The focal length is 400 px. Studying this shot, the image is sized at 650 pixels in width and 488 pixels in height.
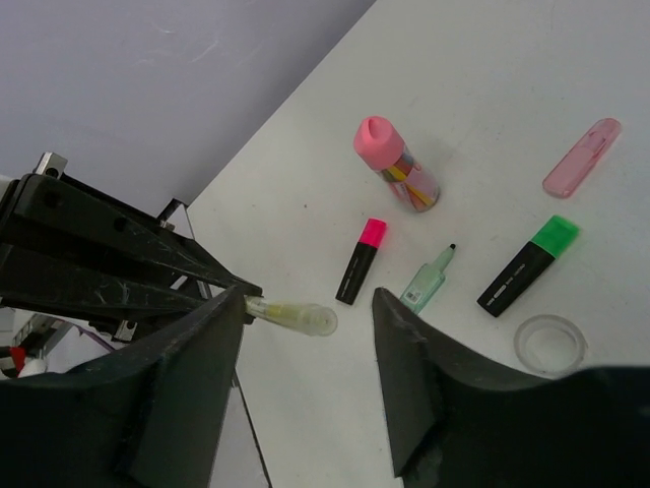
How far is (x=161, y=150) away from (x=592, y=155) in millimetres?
678

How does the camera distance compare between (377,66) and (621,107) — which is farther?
(377,66)

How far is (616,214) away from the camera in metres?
0.337

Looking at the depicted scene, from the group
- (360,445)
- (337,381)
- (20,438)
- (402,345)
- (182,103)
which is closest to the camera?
(20,438)

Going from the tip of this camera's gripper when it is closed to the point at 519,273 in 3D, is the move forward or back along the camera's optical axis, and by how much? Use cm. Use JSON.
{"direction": "forward", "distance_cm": 20.3}

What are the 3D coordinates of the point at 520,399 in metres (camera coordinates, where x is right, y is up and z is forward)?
(0.022, -0.017, 0.044)

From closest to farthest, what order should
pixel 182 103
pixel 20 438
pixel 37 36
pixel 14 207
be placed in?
1. pixel 20 438
2. pixel 14 207
3. pixel 37 36
4. pixel 182 103

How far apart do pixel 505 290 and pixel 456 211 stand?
0.110m

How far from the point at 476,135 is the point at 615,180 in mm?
151

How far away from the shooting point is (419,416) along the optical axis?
8.1 centimetres

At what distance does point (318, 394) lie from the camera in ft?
1.459

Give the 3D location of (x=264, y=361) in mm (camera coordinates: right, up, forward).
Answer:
(-78, -143, 511)

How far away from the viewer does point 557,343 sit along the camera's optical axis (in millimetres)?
326

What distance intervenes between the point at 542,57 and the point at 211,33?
50.0 centimetres

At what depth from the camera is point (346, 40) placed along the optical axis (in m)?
0.689

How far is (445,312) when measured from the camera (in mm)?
394

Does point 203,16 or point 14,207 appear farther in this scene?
point 203,16

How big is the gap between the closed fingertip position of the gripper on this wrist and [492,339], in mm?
269

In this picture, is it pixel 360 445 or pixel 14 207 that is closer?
pixel 14 207

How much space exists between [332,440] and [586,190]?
1.134 feet

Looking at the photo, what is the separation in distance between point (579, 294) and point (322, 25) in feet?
2.044

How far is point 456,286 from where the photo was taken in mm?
399

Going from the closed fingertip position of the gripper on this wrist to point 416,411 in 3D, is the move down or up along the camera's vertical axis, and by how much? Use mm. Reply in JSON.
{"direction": "down", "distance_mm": 17}

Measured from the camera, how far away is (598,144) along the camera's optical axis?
359mm

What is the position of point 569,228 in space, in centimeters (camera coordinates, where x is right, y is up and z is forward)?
(21.2, 1.9, 34.3)

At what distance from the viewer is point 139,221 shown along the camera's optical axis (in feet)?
0.769

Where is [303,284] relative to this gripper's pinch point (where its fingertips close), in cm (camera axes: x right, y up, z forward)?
(-2.3, -2.8, 37.4)
